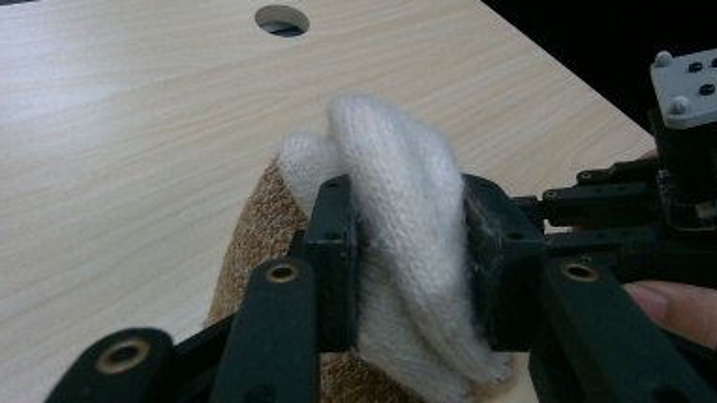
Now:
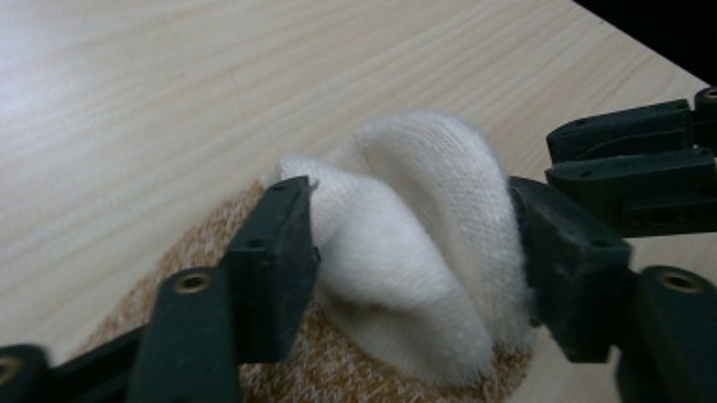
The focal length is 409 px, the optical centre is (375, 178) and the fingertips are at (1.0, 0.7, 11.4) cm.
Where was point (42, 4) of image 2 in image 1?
[187, 36]
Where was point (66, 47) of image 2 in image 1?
[206, 69]
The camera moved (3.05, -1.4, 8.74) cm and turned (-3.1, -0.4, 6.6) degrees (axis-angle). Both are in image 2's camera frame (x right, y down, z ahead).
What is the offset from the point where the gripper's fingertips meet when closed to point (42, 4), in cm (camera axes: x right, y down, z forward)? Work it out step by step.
In image 1: (187, 36)
Lens distortion: small
Corrected for the turn = (187, 36) rotated by (3.1, 0.4, -6.6) degrees = (170, 34)
Disparity in x = 170 − 42 = 128 px
Pixels from centre = 170 − 375 = -205 px
Depth = (focal length × move right − pixels from centre × move ahead) ÷ disparity = (409 × 3.05 − (-205) × 8.74) ÷ 128 = (1247.45 − (-1791.7)) ÷ 128 = 3039.15 ÷ 128 = 23.7 cm
Right of the camera ≈ -19.5 cm
Down from the camera ≈ -10.2 cm
Offset = (right, down, depth) − fingertips = (-19.5, -10.2, 23.7) − (1.0, 0.7, 11.4) = (-20.5, -10.9, 12.3) cm
If I closed now, would that point be between the fingertips? no
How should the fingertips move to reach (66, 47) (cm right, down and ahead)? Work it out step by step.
In image 1: (206, 69)
Lens distortion: small
Corrected for the turn = (206, 69) rotated by (3.1, 0.4, -6.6) degrees = (194, 66)
Disparity in x = 194 − 66 = 128 px
Pixels from centre = 194 − 375 = -181 px
Depth = (focal length × move right − pixels from centre × move ahead) ÷ disparity = (409 × 3.05 − (-181) × 8.74) ÷ 128 = (1247.45 − (-1581.94)) ÷ 128 = 2829.39 ÷ 128 = 22.1 cm
Right of the camera ≈ -16.9 cm
Down from the camera ≈ -7.2 cm
Offset = (right, down, depth) − fingertips = (-16.9, -7.2, 22.1) − (1.0, 0.7, 11.4) = (-17.9, -7.9, 10.7) cm
If I closed now, would that point be between the fingertips? no
